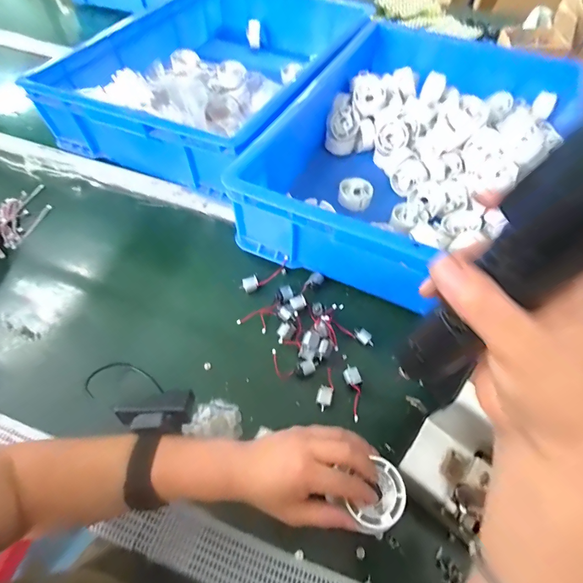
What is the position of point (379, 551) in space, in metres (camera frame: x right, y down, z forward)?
(0.087, 0.256, 0.344)

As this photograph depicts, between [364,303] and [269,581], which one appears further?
[364,303]

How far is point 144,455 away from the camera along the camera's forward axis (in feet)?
1.062

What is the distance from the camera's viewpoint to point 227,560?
0.328 meters

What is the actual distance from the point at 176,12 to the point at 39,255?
668 millimetres

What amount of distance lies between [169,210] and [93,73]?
0.362 meters

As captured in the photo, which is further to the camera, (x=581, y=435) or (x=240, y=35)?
(x=240, y=35)

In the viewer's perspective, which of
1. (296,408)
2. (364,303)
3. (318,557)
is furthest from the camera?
(364,303)

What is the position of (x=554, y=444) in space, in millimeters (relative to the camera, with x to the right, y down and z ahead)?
(116, 68, 154)

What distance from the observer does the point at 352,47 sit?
0.652 meters

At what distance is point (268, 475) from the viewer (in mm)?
288

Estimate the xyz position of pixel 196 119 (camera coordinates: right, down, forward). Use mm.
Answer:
(-148, -269, 546)

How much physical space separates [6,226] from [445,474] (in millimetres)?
696

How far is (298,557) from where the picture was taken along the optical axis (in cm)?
34.2

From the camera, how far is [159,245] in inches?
21.77

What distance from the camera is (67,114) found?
60.2 cm

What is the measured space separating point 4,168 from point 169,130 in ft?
1.217

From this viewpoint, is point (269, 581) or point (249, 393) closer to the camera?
point (269, 581)

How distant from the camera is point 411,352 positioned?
0.447m

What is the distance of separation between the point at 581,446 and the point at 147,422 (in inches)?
12.86

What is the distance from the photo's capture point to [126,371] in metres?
0.431

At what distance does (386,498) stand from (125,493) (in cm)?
23.1

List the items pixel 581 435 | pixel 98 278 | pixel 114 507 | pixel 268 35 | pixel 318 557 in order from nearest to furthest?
pixel 581 435 < pixel 114 507 < pixel 318 557 < pixel 98 278 < pixel 268 35
